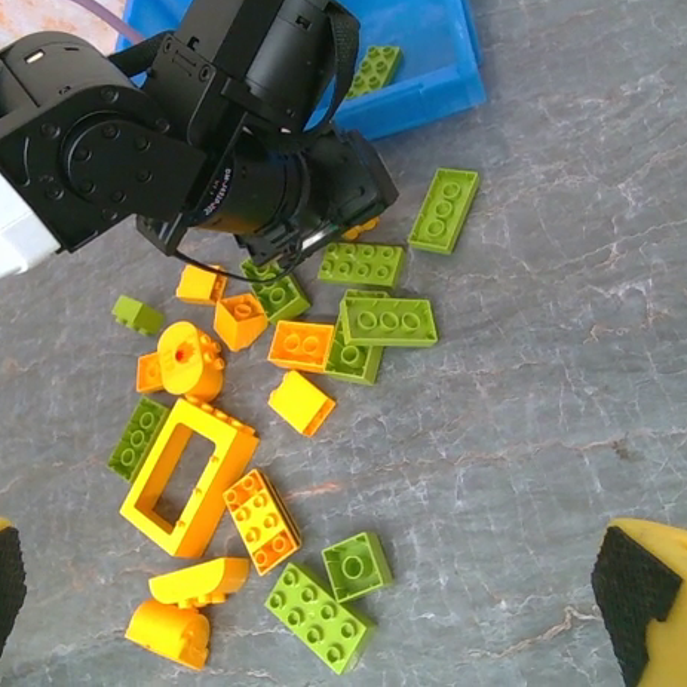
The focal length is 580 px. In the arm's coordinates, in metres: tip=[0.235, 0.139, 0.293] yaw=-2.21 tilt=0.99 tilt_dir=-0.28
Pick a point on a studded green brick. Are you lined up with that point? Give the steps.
Studded green brick: at (149, 416)
Going straight down, the gripper lands at: (547, 582)
Gap right in the image ≈ -0.280 m
Gap up in the image ≈ 0.127 m
Image right, in the arm's axes = (cos(yaw), sin(yaw)) = (cos(-2.21), sin(-2.21)) = (-0.597, -0.803)
Image up, in the arm's axes = (-sin(yaw), cos(yaw)) = (0.803, -0.597)
Move = gap right × image right + gap up × image up = -0.280 × (-0.597, -0.803) + 0.127 × (0.803, -0.597) = (0.269, 0.149) m
Target = tip + move = (0.235, 0.139) + (0.269, 0.149) = (0.504, 0.288) m
Length of the move = √(0.269² + 0.149²) = 0.308 m
Lined up (within 0.02 m)? 0.308 ≥ 0.02, so no
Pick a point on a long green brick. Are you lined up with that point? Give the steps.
Long green brick: at (374, 322)
Going straight down, the gripper lands at: (547, 582)
Gap right in the image ≈ -0.079 m
Gap up in the image ≈ 0.161 m
Image right, in the arm's axes = (cos(yaw), sin(yaw)) = (cos(-2.21), sin(-2.21)) = (-0.597, -0.803)
Image up, in the arm's axes = (-sin(yaw), cos(yaw)) = (0.803, -0.597)
Move = gap right × image right + gap up × image up = -0.079 × (-0.597, -0.803) + 0.161 × (0.803, -0.597) = (0.176, -0.033) m
Target = tip + move = (0.235, 0.139) + (0.176, -0.033) = (0.411, 0.106) m
Length of the move = √(0.176² + (-0.033)²) = 0.179 m
Lined up (within 0.02 m)? 0.179 ≥ 0.02, so no
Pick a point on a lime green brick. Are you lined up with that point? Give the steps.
Lime green brick: at (374, 264)
Going straight down, the gripper lands at: (547, 582)
Gap right in the image ≈ -0.085 m
Gap up in the image ≈ 0.221 m
Image right, in the arm's axes = (cos(yaw), sin(yaw)) = (cos(-2.21), sin(-2.21)) = (-0.597, -0.803)
Image up, in the arm's axes = (-sin(yaw), cos(yaw)) = (0.803, -0.597)
Move = gap right × image right + gap up × image up = -0.085 × (-0.597, -0.803) + 0.221 × (0.803, -0.597) = (0.228, -0.064) m
Target = tip + move = (0.235, 0.139) + (0.228, -0.064) = (0.463, 0.075) m
Length of the move = √(0.228² + (-0.064)²) = 0.237 m
Lined up (within 0.02 m)? 0.237 ≥ 0.02, so no
